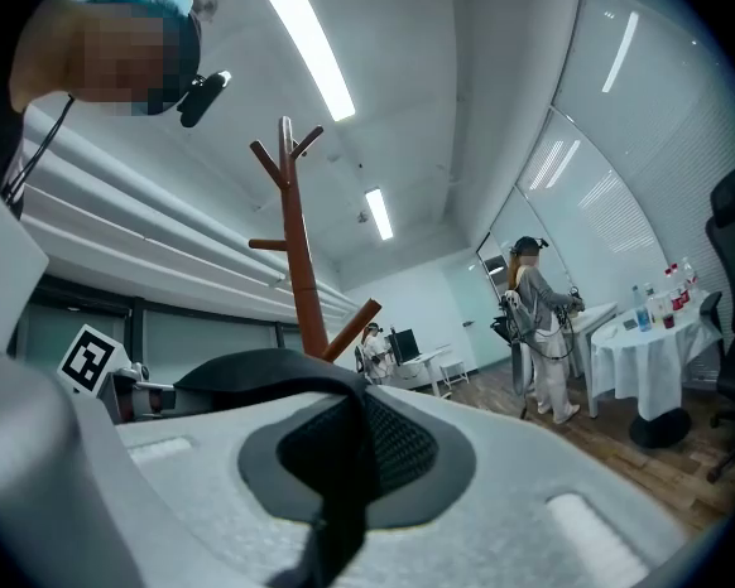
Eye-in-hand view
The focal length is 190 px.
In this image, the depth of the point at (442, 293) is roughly 407 cm.
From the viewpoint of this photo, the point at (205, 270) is 132 cm away.
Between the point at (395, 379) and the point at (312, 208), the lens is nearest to the point at (312, 208).
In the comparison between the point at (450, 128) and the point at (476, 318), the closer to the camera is the point at (450, 128).
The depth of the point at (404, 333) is 331 cm.
